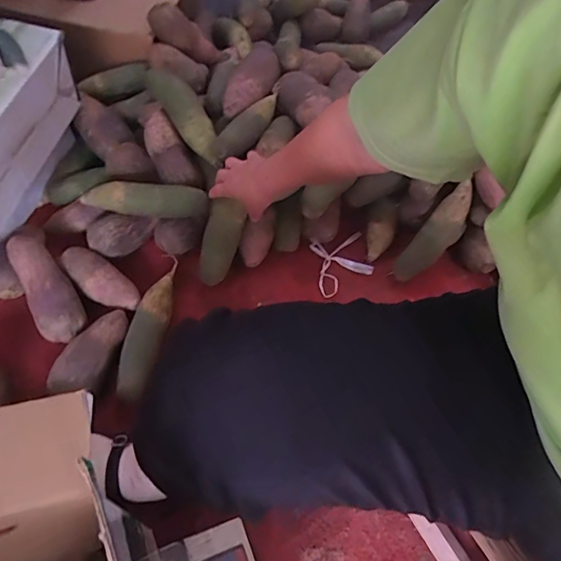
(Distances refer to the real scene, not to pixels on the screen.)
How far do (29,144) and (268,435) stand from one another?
64.7 cm

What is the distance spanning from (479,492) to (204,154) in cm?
64.1

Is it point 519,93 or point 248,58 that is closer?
point 519,93

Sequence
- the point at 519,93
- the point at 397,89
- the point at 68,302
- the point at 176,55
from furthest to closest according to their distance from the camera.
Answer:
the point at 176,55
the point at 68,302
the point at 397,89
the point at 519,93

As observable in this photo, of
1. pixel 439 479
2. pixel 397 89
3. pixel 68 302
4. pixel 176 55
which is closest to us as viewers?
pixel 439 479

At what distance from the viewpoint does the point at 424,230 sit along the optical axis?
793 millimetres

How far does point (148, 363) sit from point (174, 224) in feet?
0.79

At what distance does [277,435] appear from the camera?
26.3 centimetres

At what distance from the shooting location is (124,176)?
775 mm

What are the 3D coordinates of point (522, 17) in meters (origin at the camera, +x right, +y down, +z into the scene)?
(0.122, -0.133, 0.221)

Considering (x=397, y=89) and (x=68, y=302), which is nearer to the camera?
(x=397, y=89)

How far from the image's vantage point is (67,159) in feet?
2.93

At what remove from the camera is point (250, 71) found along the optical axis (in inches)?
32.53

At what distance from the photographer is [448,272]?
2.732 feet

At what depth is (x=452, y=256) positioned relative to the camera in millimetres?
837

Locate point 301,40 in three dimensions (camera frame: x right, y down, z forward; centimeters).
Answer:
(5.4, -63.7, 116.0)

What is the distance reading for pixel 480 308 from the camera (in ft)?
1.28

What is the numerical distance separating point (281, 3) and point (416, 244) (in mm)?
898

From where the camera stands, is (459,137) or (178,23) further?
(178,23)

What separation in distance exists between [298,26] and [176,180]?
0.67 metres

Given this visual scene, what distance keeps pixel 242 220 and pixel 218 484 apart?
545mm

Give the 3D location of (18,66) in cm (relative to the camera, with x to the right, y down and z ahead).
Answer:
(-38.7, -31.6, 64.6)

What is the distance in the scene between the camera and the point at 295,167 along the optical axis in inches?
19.88
